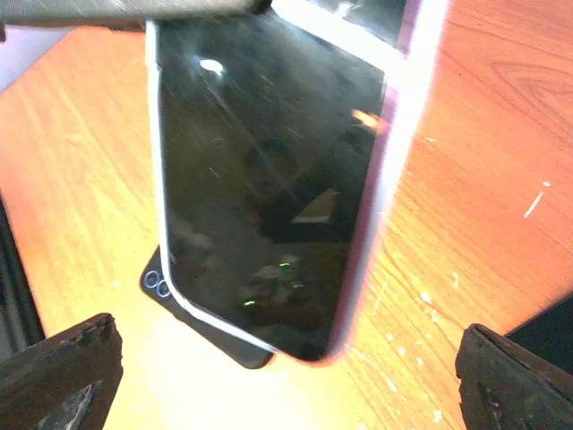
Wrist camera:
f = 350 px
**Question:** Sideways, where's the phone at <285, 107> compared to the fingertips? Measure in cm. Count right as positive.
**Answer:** -0.2

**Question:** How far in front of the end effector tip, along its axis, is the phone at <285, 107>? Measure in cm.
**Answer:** 1.9

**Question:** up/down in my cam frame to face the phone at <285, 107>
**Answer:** up

